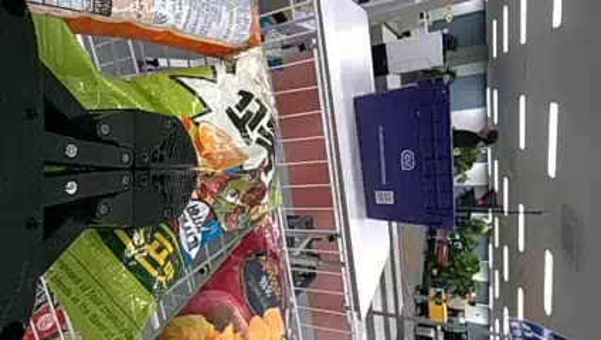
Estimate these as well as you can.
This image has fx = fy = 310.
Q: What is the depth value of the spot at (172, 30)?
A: 21cm
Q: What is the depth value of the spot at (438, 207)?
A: 109cm
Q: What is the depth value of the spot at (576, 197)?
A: 403cm
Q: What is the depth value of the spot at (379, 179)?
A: 118cm
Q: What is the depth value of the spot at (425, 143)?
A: 106cm
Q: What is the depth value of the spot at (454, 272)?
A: 765cm
